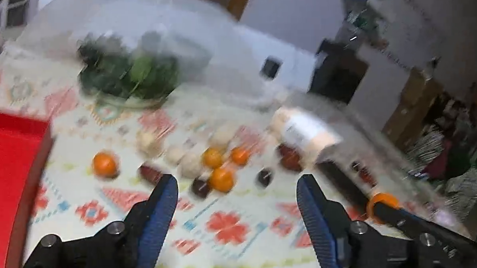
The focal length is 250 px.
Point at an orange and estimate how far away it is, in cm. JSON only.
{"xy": [220, 180], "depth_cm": 31.7}
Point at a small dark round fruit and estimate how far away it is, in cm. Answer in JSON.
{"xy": [264, 176], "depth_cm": 36.9}
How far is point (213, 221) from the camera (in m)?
0.283
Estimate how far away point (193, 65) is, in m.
0.545
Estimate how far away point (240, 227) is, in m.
0.289
